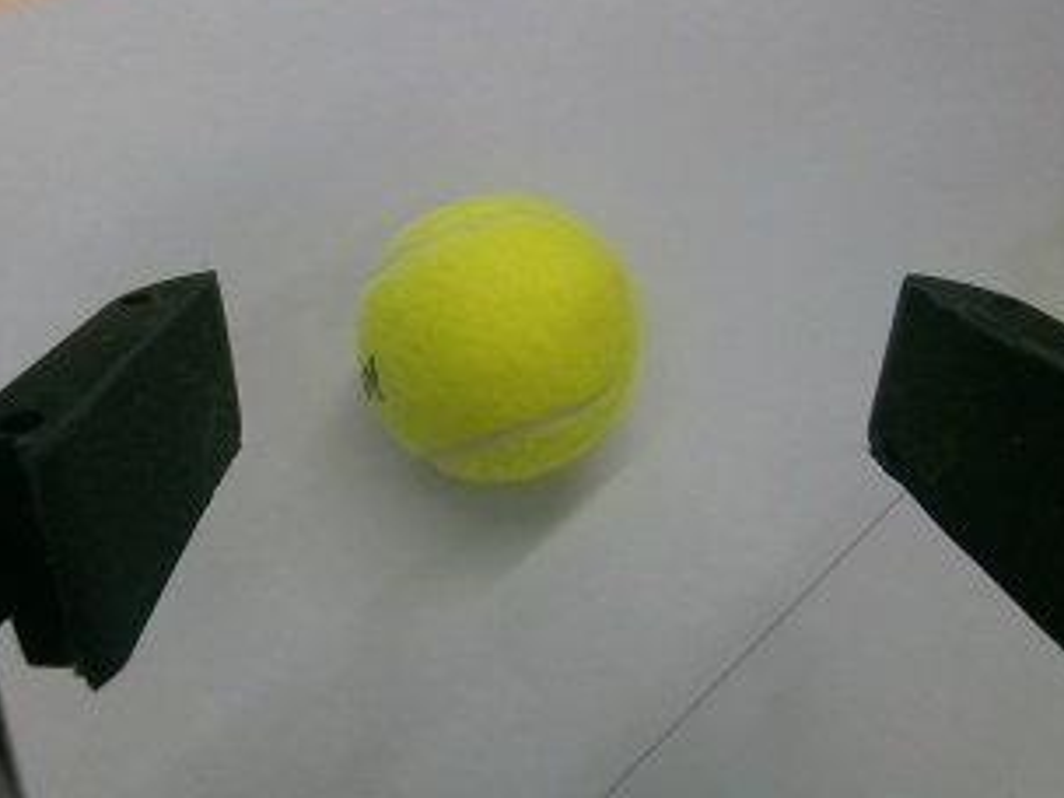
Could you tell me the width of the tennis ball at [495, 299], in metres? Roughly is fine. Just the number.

0.06

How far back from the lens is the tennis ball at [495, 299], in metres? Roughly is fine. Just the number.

0.15

